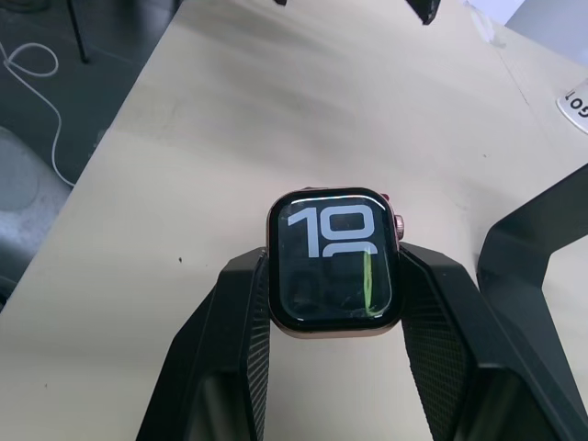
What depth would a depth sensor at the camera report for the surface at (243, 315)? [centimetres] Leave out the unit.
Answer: 6.5
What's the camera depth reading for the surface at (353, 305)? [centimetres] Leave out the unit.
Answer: 8.7
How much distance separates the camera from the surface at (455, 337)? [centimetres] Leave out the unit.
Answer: 6.0
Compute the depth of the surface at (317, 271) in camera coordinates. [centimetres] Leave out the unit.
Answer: 9.1
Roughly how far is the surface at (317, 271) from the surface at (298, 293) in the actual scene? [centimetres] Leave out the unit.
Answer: 0.7
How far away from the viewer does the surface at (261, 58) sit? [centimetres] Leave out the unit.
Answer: 27.1
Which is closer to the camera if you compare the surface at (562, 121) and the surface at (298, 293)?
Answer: surface at (298, 293)
